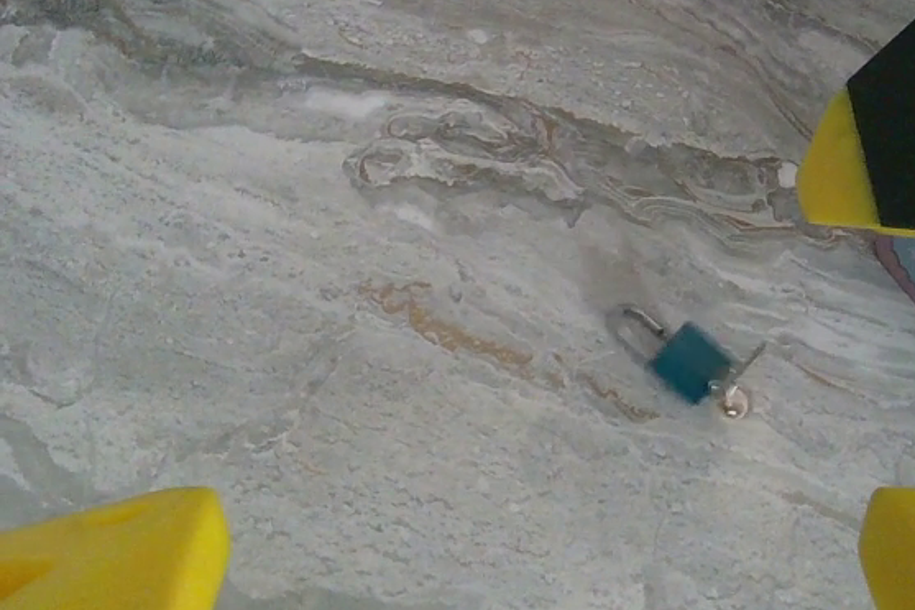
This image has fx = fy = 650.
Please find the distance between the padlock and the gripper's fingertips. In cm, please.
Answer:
Around 16.5 centimeters.
